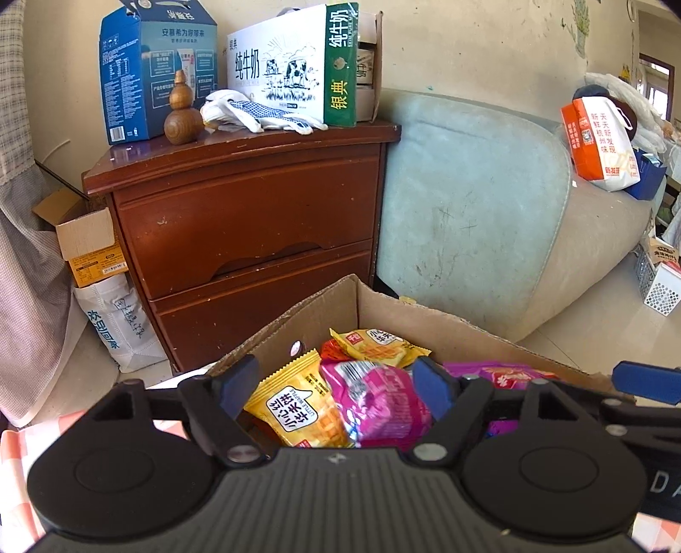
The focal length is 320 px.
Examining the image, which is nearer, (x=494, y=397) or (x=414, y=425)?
(x=494, y=397)

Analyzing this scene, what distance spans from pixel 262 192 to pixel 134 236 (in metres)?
0.202

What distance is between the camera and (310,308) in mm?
273

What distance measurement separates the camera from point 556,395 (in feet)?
0.233

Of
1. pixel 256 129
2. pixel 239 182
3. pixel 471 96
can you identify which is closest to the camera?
pixel 256 129

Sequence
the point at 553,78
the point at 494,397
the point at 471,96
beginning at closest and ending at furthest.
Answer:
1. the point at 494,397
2. the point at 471,96
3. the point at 553,78

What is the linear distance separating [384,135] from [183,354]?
1.731ft

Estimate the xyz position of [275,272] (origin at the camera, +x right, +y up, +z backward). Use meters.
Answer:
(-0.105, 0.022, -0.541)

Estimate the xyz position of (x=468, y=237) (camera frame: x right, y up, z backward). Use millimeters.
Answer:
(192, 70, -432)

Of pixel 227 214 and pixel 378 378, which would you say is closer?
pixel 378 378

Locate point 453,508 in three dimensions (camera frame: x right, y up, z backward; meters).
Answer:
(0.019, -0.036, -0.040)

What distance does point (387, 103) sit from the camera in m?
0.486

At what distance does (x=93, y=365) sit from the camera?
555mm

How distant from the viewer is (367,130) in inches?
17.93

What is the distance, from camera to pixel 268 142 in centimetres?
39.4

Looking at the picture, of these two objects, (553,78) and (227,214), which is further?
(553,78)

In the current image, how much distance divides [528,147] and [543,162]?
26mm

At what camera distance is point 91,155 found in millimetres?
566

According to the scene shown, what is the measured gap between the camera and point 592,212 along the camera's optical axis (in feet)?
1.978

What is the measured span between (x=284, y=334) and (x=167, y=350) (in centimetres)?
39.8

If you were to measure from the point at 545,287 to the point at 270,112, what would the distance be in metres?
0.515

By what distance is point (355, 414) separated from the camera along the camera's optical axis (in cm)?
17.3

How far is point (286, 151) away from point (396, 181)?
21.5cm
